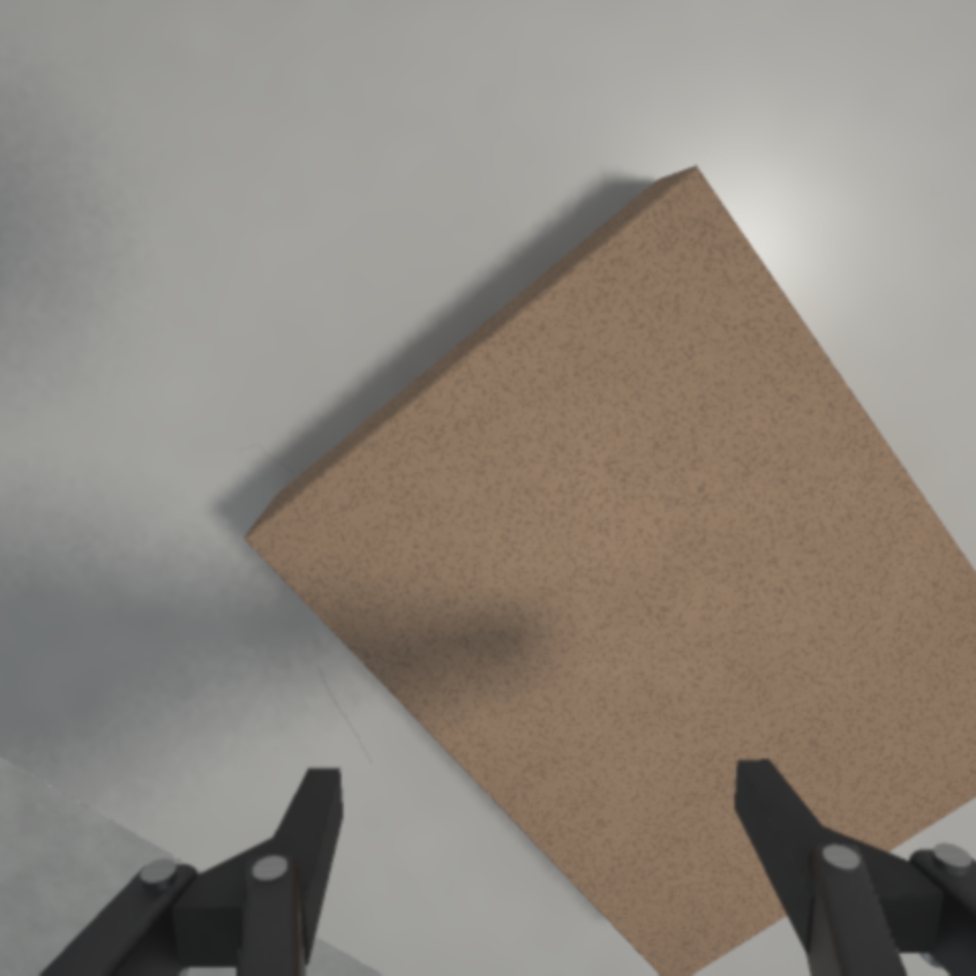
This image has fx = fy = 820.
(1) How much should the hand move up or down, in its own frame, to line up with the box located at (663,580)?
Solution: 0.4 centimeters up
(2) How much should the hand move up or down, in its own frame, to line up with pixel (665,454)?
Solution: 3.9 centimeters up
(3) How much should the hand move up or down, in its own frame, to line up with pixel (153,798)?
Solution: 9.4 centimeters down
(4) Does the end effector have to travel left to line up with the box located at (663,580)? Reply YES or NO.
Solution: NO
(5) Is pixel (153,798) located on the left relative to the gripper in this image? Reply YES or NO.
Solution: YES
